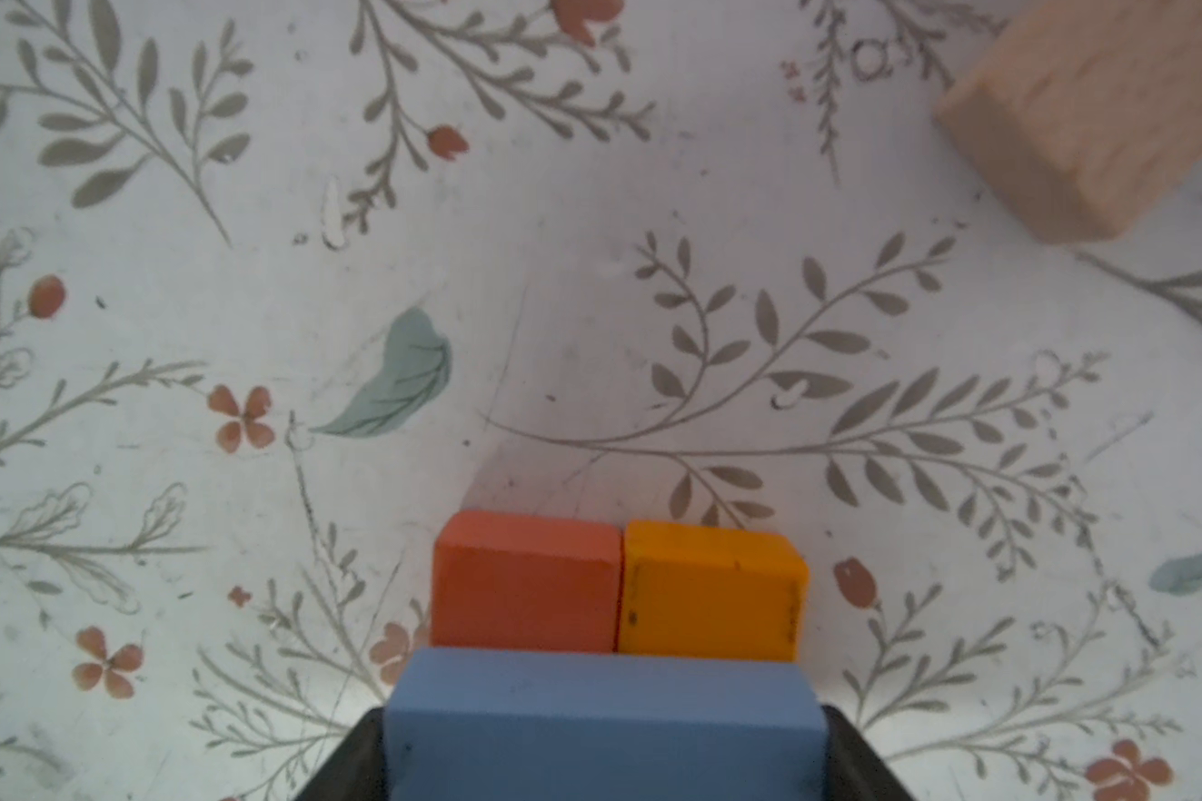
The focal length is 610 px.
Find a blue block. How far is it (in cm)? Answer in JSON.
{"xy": [588, 778], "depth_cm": 8.2}
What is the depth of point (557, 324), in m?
0.104
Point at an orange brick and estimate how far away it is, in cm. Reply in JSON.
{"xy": [528, 574], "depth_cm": 9.4}
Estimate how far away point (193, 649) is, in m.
0.115
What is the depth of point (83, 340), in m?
0.107
